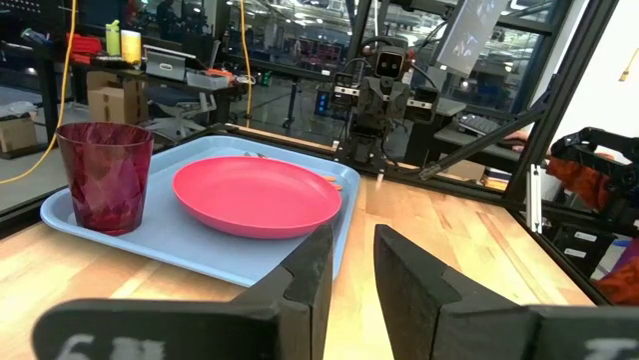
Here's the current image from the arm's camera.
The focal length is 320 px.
**If I wanted my jaws lined up with the tray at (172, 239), how far would I slide sideways? Roughly is fine.**
Left: 0.20 metres

**Tell me the sideways distance I'd have to cover to line up with the cup at (105, 148). Roughly is fine.**
Left: 0.24 metres

**To line the tool tip up with the tray, do you move up or down in the image?**
Down

